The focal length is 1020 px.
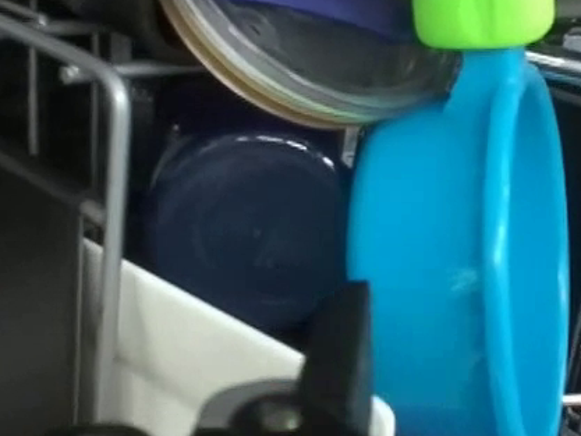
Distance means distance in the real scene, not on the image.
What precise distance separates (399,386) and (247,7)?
0.102 m

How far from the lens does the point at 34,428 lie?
1.082ft

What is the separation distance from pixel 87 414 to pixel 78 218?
6.7 centimetres

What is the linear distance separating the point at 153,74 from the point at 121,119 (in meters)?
0.024

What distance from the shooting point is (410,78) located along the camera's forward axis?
10.88 inches

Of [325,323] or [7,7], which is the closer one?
[325,323]

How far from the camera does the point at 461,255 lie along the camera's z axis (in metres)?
0.248

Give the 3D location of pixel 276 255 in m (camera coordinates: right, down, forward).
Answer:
(-0.003, 0.010, 0.289)

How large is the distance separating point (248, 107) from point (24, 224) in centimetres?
7.0

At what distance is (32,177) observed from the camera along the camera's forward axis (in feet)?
0.907

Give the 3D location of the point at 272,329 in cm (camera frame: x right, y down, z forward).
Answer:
(-0.4, 3.1, 29.5)

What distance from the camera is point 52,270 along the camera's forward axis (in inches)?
11.51

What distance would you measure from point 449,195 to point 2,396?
0.534 feet

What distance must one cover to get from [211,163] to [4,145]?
5.5 cm

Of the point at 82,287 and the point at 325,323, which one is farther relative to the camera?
the point at 82,287

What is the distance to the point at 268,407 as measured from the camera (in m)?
0.117

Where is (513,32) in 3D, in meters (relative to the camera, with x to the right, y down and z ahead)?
(0.057, -0.048, 0.256)

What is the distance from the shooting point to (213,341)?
25.5 cm

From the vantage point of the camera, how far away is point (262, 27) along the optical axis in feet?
0.846

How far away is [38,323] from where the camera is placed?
308 millimetres
